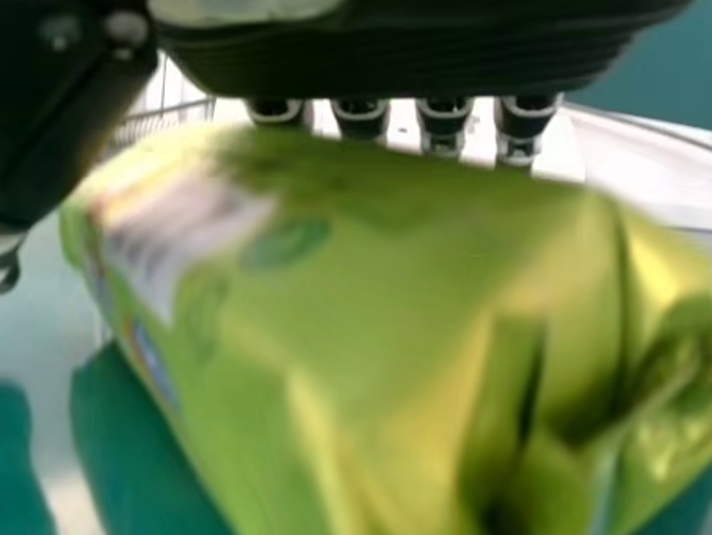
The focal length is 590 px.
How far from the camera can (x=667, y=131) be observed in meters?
0.495

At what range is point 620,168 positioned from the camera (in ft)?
1.553

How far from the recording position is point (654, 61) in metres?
0.532

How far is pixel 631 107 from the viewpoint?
0.541 meters

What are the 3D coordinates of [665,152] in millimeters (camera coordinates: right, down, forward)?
(284, -105, 492)

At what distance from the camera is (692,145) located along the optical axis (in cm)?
50.3

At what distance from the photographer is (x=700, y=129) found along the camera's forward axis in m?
0.556

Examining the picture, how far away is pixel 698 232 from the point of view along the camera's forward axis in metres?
0.473

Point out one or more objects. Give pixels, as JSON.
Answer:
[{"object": "packet", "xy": [356, 284]}]

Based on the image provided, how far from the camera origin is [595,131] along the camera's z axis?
48.6 cm
